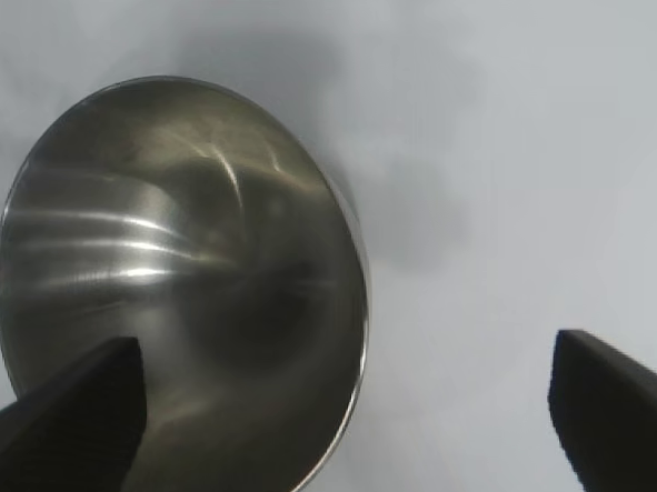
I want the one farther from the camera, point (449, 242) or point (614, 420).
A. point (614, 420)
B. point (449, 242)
B. point (449, 242)
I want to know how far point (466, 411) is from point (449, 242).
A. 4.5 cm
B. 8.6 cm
B. 8.6 cm
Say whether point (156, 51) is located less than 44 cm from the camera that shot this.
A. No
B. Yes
B. Yes
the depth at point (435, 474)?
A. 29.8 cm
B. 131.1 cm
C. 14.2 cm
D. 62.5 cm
A. 29.8 cm
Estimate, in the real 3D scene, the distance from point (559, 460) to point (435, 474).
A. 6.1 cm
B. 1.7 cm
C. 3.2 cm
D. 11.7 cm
A. 6.1 cm
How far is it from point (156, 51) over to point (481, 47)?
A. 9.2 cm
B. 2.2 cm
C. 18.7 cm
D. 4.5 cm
C. 18.7 cm
